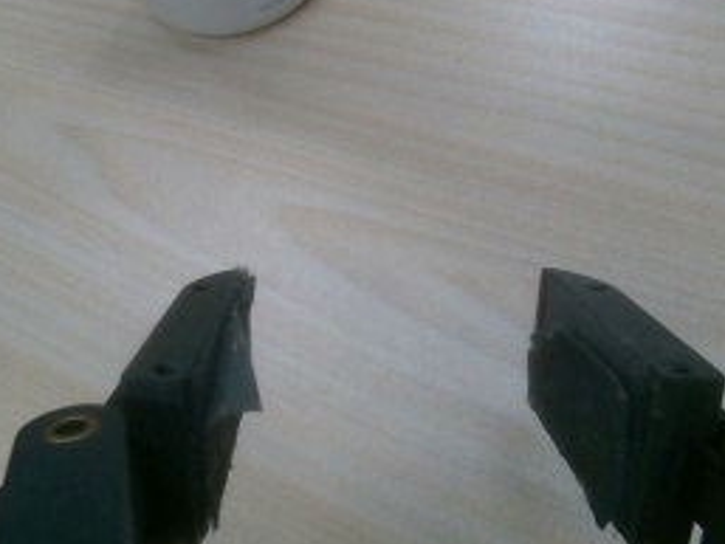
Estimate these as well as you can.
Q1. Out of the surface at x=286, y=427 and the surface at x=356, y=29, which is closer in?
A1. The surface at x=286, y=427, by the look of it.

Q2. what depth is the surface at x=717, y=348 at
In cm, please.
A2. It's 14.2 centimetres away.

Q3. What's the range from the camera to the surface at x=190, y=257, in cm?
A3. Maybe 17.3 centimetres.

